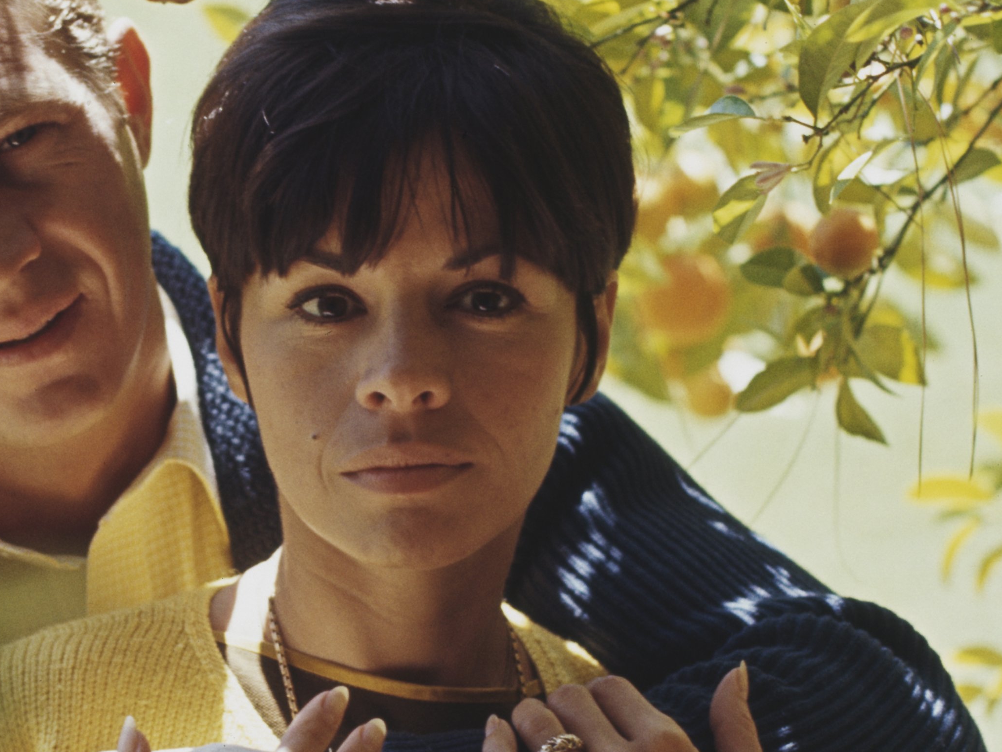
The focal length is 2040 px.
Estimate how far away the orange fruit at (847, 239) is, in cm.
115.8
